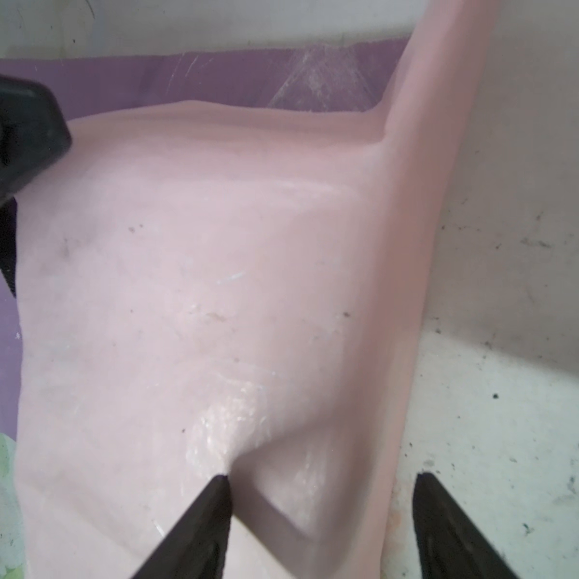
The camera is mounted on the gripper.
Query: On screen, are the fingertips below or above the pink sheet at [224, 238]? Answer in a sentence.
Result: In the frame, the fingertips are below the pink sheet at [224, 238].
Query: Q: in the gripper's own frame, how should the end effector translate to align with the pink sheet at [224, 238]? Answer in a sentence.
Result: You'd go 0.026 metres left and 0.063 metres up.
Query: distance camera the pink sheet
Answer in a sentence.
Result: I'd say 0.088 metres.
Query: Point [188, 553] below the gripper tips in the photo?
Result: Yes.
